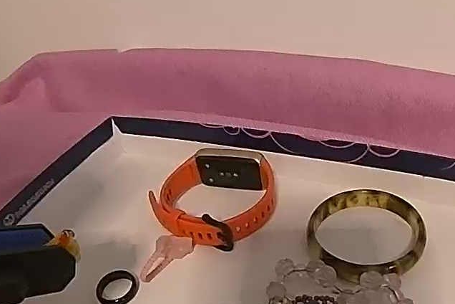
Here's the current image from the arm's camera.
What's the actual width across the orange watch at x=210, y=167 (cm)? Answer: I'd estimate 6.8cm.
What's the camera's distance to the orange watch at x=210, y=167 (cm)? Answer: The depth is 26.4cm.
